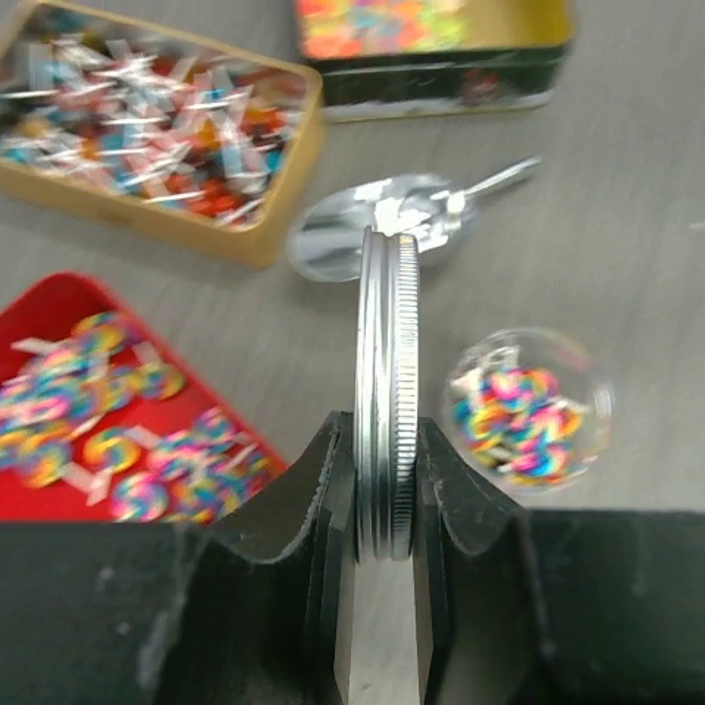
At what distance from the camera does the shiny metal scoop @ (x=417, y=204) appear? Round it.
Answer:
34 cm.
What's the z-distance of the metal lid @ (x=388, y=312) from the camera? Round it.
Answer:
12 cm.
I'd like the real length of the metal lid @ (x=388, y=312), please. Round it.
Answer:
7 cm.
